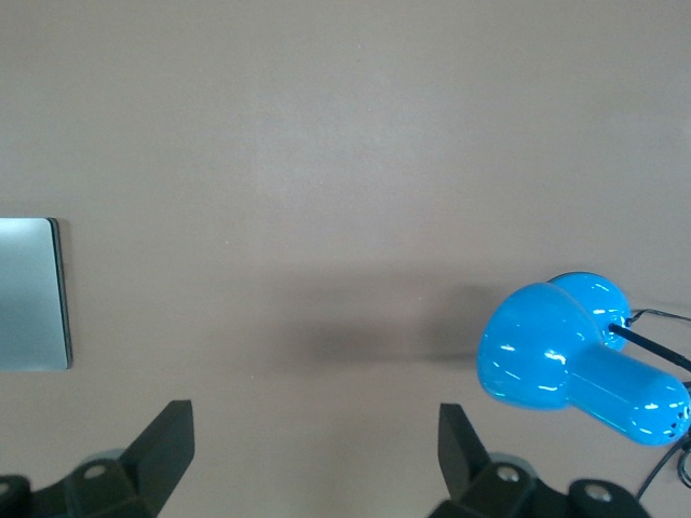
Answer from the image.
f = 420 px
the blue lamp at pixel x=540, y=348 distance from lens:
33.1 centimeters.
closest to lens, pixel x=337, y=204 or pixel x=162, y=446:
Pixel x=162, y=446.
